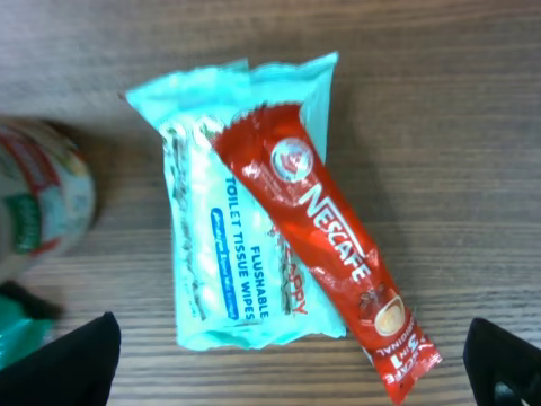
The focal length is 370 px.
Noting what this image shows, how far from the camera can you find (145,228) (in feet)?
0.602

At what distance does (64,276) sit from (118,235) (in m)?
0.039

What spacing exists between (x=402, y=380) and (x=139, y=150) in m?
0.162

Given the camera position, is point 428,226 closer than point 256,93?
No

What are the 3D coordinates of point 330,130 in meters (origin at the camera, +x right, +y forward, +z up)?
(0.027, 0.163, 0.033)

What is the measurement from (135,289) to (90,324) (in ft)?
0.356

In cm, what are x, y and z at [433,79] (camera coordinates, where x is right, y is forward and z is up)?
(7.1, 15.4, 5.4)

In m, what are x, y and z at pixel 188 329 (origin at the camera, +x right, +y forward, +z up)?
(-0.035, 0.160, -0.055)

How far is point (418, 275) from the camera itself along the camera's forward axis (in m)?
0.172

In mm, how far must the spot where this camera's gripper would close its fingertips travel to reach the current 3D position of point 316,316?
63

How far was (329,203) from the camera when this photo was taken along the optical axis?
13.4cm

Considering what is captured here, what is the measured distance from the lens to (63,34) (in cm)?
16.9

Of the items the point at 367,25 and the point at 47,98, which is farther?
the point at 47,98

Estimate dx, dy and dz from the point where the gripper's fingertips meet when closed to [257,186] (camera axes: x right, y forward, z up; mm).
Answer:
(-10, 35, 40)

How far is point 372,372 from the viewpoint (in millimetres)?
185

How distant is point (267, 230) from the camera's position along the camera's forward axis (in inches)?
5.61

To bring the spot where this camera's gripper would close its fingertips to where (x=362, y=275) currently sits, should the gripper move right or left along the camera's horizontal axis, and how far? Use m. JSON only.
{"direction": "right", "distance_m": 0.032}

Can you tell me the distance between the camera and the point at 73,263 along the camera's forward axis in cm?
19.2

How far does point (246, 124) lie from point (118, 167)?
8.3 cm

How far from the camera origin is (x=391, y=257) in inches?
6.75

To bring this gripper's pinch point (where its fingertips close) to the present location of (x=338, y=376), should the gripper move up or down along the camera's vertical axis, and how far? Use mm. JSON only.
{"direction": "down", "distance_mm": 55}

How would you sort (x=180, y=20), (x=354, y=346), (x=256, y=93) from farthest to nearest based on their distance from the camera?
1. (x=354, y=346)
2. (x=180, y=20)
3. (x=256, y=93)

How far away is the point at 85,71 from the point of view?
17.1 centimetres

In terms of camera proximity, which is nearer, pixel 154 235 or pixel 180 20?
pixel 180 20

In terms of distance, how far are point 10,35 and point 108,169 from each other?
7.3 centimetres

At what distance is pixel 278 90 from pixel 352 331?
0.336 feet

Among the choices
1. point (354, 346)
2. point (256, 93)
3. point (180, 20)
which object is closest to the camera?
point (256, 93)
